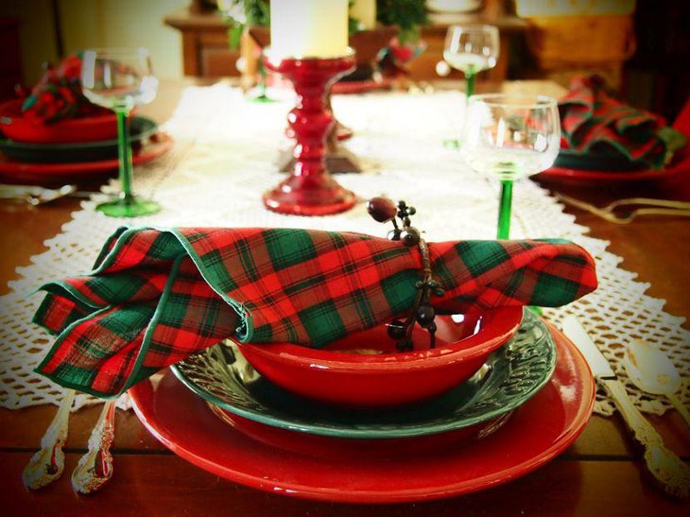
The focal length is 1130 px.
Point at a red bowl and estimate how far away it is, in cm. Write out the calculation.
Location: (388, 364)
Endpoints: (260, 372), (515, 330)
Apparent span = √((515 - 260)² + (372 - 330)²) = 258 px
True span ≈ 15.0 cm
Distance = focal length · true span / apparent span = 1130 · 15.0 / 258 = 65.7 cm
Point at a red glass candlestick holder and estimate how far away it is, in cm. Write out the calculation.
Location: (309, 138)
Endpoints: (309, 214), (311, 59)
Apparent span = √((311 - 309)² + (214 - 59)²) = 155 px
True span ≈ 16.6 cm
Distance = focal length · true span / apparent span = 1130 · 16.6 / 155 = 121.0 cm
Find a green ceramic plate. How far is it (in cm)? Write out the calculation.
Location: (379, 423)
Endpoints: (195, 392), (549, 378)
Apparent span = √((549 - 195)² + (392 - 378)²) = 354 px
True span ≈ 21.5 cm
Distance = focal length · true span / apparent span = 1130 · 21.5 / 354 = 68.6 cm
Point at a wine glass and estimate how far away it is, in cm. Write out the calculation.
Location: (121, 95)
Endpoints: (115, 48), (130, 216)
Apparent span = √((130 - 115)² + (216 - 48)²) = 169 px
True span ≈ 17.6 cm
Distance = focal length · true span / apparent span = 1130 · 17.6 / 169 = 117.7 cm
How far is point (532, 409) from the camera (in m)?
0.69
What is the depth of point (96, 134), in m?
1.31
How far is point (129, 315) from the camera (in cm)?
67.1
